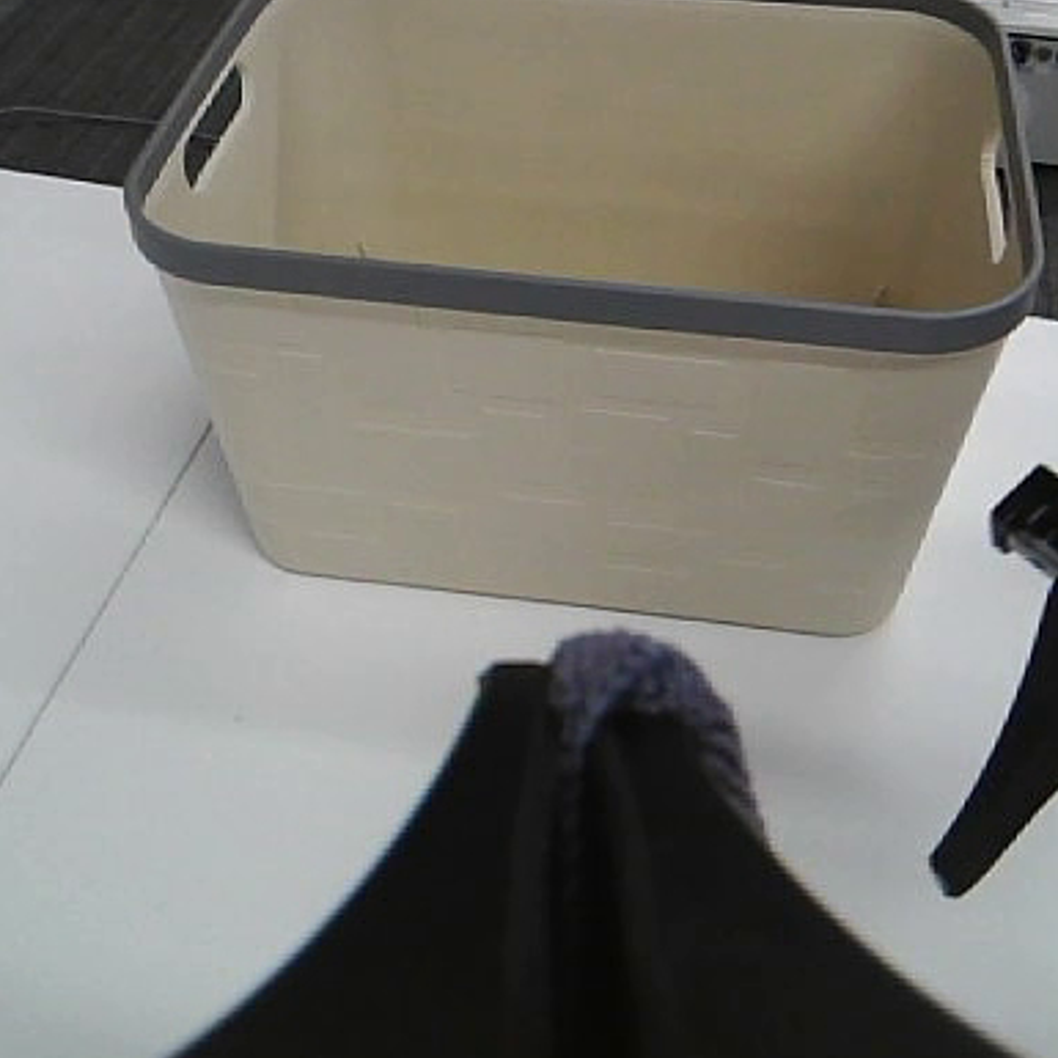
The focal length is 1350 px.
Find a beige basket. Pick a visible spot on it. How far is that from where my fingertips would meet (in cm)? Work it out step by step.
Where the fingertips would meet: at (557, 758), depth ≈ 12.1 cm
Beige basket: at (592, 298), depth ≈ 50.5 cm
Ahead = object depth − fingertip depth = 50.5 − 12.1 = 38.4 cm
Right of the fingertips ≈ 1.3 cm
Down from the fingertips ≈ -7.0 cm
Total distance = √(ahead² + right² + down²) = √(38.4² + 1.3² + (-7.0)²) = 39.1 cm
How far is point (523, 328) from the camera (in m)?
0.521
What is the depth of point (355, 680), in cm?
61.7
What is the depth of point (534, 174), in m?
0.737
